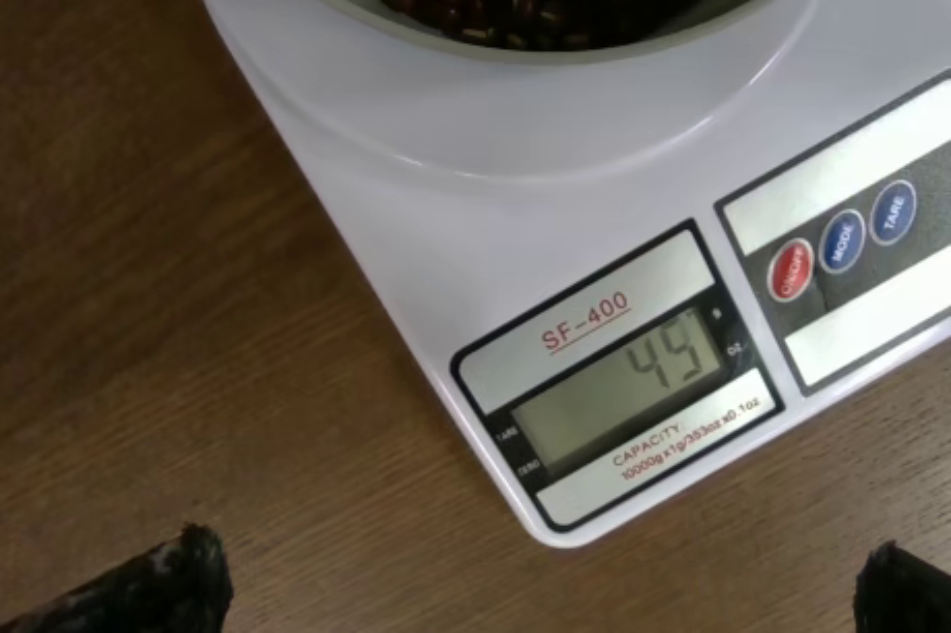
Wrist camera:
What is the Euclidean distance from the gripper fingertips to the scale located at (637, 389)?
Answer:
79 mm
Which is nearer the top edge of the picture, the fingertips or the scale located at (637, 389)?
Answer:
the scale located at (637, 389)
